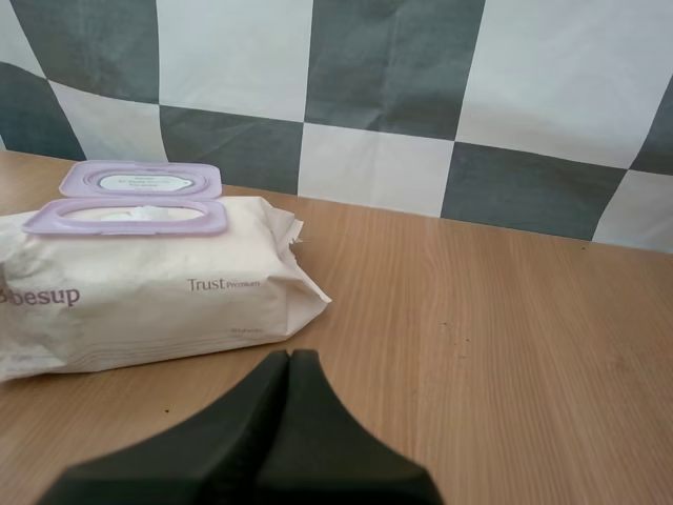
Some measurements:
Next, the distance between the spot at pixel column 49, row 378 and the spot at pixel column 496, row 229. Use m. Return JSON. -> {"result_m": 0.388}
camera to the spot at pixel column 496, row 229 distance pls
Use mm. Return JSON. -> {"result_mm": 414}
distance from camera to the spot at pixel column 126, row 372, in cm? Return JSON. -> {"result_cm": 24.6}
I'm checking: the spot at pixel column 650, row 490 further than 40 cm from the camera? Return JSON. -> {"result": false}
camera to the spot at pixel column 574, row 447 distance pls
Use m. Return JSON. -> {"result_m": 0.223}
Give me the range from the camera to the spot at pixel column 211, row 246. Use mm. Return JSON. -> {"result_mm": 235}
